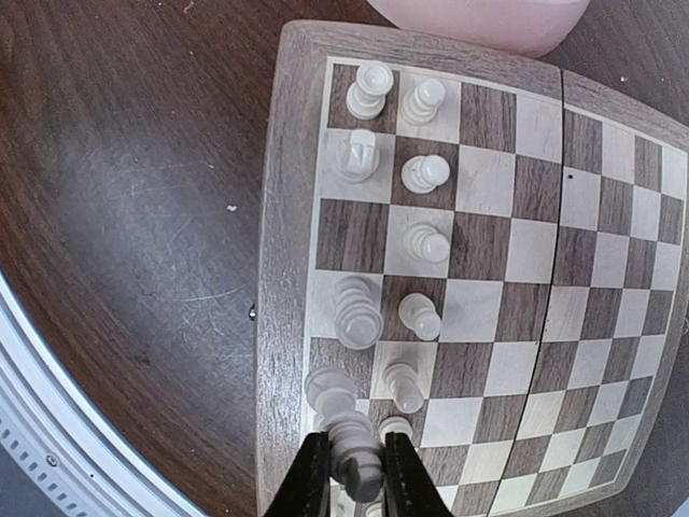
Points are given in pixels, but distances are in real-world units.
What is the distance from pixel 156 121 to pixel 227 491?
226 mm

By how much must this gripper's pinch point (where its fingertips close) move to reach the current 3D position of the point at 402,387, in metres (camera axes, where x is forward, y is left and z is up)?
(0.056, -0.021, -0.002)

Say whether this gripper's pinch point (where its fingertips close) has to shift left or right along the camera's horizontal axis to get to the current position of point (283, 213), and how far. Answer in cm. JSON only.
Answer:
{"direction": "left", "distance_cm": 3.0}

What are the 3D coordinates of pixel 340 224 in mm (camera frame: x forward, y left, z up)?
(155, 4, 13)

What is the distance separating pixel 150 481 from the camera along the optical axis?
0.618 ft

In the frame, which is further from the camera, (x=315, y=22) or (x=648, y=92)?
(x=648, y=92)

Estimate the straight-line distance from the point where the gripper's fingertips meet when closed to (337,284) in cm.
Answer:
7.8

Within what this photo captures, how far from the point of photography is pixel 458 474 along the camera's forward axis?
0.177 meters

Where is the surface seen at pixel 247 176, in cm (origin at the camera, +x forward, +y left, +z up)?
(17.3, 5.1, 3.9)

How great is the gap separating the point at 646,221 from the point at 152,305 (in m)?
0.289

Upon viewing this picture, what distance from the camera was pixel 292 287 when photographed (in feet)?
0.515

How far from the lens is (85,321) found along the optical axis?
17.3 cm

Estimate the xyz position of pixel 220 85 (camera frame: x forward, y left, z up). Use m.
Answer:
(0.166, 0.066, 0.087)

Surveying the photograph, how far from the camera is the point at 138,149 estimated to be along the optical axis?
166 mm

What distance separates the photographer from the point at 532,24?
141 millimetres

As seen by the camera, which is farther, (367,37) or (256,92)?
(256,92)

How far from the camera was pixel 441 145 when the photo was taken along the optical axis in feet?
0.507

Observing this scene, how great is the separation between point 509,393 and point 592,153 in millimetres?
136

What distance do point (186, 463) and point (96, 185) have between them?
0.175m

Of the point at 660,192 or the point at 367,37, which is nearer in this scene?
the point at 367,37

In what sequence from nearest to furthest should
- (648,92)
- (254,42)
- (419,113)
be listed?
(419,113) → (254,42) → (648,92)

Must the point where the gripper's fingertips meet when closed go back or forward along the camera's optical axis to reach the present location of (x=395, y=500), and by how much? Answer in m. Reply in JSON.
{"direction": "back", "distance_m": 0.027}

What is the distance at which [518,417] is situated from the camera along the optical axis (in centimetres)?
17.5

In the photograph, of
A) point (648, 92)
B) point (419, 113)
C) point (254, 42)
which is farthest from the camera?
point (648, 92)

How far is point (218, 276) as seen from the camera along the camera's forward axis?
0.177 m

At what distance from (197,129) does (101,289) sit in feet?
0.339

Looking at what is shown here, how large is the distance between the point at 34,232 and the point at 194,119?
12.4 cm
